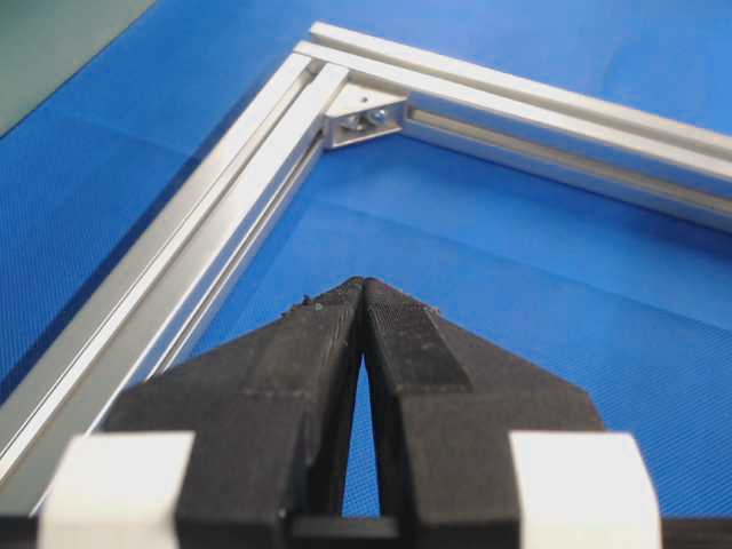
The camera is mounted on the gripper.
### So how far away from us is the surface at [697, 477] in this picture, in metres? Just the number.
0.244

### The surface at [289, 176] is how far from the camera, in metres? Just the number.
0.323

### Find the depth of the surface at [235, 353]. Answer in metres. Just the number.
0.091

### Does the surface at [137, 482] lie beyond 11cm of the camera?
no

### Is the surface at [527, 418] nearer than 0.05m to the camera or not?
no

